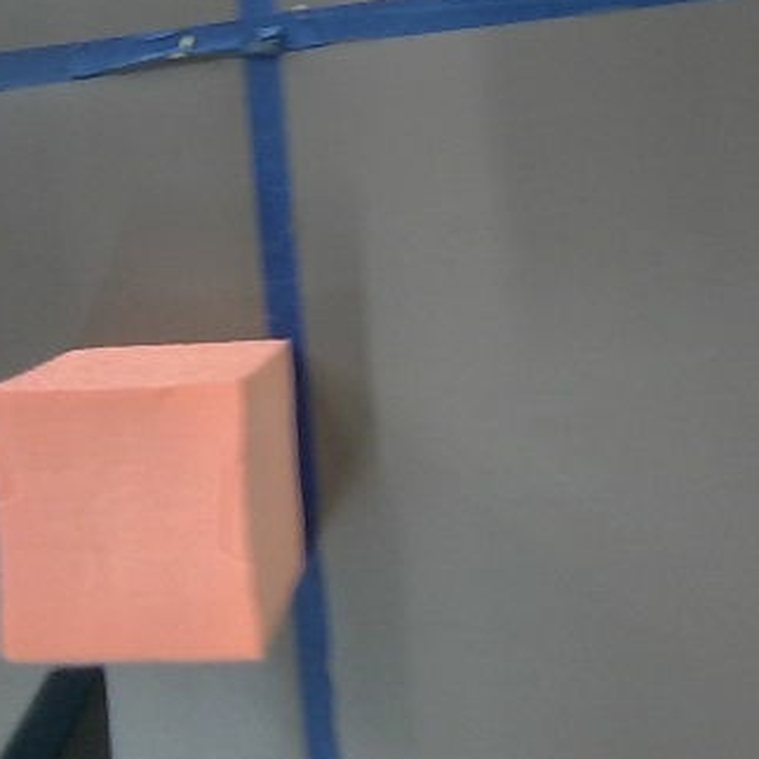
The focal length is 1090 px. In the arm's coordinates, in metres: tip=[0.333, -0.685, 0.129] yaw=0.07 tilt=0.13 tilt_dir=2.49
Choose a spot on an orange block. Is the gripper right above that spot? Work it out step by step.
Orange block: at (142, 461)
Spot straight below the gripper: (449, 497)
Offset right in the picture ≈ -0.065 m
Offset up in the picture ≈ 0.021 m
Picture right, in the arm's axes = (cos(yaw), sin(yaw)) = (cos(0.07), sin(0.07)) = (0.998, 0.070)
Picture up, in the arm's axes = (-sin(yaw), cos(yaw)) = (-0.070, 0.998)
Move = offset right × picture right + offset up × picture up = -0.065 × (0.998, 0.070) + 0.021 × (-0.070, 0.998) = (-0.066, 0.016) m
Goal = tip + move = (0.333, -0.685) + (-0.066, 0.016) = (0.267, -0.669) m
Distance to move = √((-0.066)² + 0.016²) = 0.068 m
Lined up (within 0.02 m)? 0.068 ≥ 0.02, so no
